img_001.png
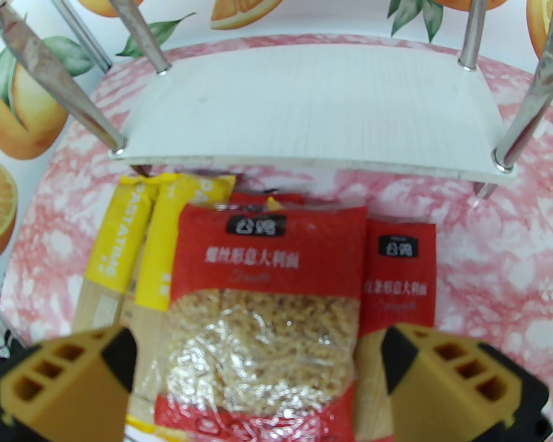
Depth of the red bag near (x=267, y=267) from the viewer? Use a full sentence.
The red bag near (x=267, y=267) sits 8.6 in from the camera.
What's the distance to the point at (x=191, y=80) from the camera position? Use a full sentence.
Along the camera's viewing axis, the point at (x=191, y=80) is 14.6 in out.
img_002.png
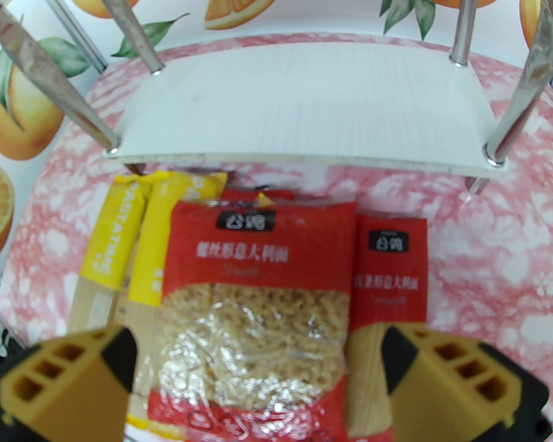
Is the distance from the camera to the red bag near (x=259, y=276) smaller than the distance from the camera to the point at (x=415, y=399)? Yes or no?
No
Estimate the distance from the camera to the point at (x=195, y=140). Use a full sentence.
The camera is separated from the point at (x=195, y=140) by 12.2 in.
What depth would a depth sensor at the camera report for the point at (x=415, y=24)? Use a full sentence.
The depth at the point at (x=415, y=24) is 15.1 in.
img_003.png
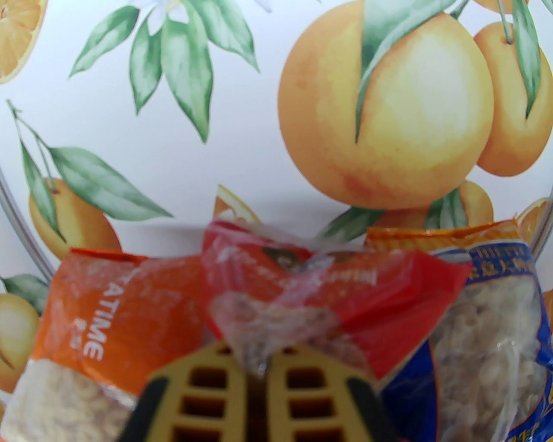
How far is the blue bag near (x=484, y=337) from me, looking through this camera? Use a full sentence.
The depth at the blue bag near (x=484, y=337) is 4.9 in.
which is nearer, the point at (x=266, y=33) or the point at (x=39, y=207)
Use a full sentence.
Between the point at (x=266, y=33) and the point at (x=39, y=207), the one that comes first in depth is the point at (x=266, y=33).
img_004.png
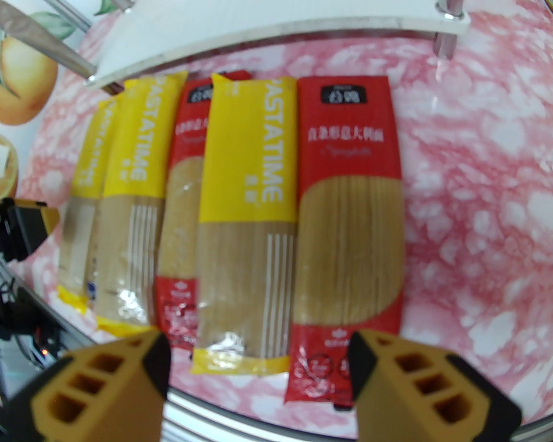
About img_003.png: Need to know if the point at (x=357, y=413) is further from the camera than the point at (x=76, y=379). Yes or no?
No
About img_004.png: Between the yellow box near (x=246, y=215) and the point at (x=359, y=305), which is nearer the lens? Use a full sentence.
Between the point at (x=359, y=305) and the yellow box near (x=246, y=215), the one more in the foreground is the point at (x=359, y=305).
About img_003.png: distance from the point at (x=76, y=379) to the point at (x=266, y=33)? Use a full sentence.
The point at (x=76, y=379) and the point at (x=266, y=33) sit about 14.7 in from each other.
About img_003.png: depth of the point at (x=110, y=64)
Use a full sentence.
The estimated depth of the point at (x=110, y=64) from the camera is 12.3 in.
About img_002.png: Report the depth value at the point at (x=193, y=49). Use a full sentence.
Relative to the camera, the point at (x=193, y=49) sits at a depth of 21.3 in.
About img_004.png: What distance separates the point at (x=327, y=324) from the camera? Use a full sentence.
In camera coordinates, the point at (x=327, y=324) has a depth of 7.5 in.
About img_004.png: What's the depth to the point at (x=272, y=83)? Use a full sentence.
Relative to the camera, the point at (x=272, y=83) sits at a depth of 10.0 in.
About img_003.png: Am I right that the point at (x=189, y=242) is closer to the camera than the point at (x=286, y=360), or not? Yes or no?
No
